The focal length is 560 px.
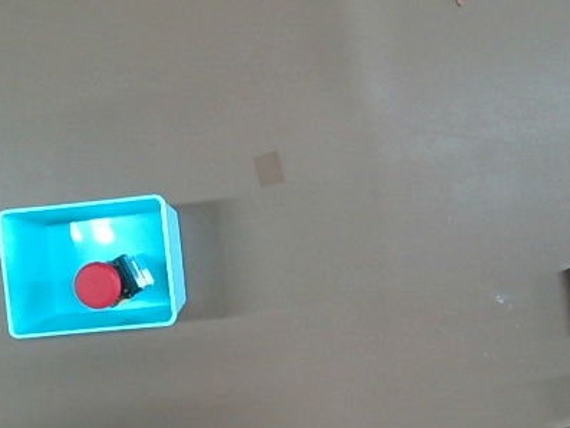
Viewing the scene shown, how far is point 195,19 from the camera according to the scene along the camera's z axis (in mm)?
532

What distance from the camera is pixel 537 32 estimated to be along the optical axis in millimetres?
518

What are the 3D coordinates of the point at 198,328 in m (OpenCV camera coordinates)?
(-0.082, 0.109, 0.523)

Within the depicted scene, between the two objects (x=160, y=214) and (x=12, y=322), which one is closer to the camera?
(x=12, y=322)

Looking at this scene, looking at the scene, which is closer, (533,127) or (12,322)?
(12,322)

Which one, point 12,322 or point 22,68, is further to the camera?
point 22,68

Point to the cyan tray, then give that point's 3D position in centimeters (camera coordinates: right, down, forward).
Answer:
(30,280), at (-22.7, 6.0, 49.0)

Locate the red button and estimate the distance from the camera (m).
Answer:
(98,285), 0.446 m

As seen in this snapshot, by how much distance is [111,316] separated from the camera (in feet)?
1.622

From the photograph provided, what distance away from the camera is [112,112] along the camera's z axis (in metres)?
0.533

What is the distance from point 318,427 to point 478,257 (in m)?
0.219

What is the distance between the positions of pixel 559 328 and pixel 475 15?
0.297m

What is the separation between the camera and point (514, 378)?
0.509m

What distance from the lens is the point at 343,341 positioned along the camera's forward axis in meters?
0.516

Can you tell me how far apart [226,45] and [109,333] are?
0.968ft

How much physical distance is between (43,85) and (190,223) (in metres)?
0.193

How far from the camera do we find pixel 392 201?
51.9 cm

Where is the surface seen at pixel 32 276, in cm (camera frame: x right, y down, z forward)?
(-22.8, 5.6, 49.4)

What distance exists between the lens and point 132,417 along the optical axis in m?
0.523
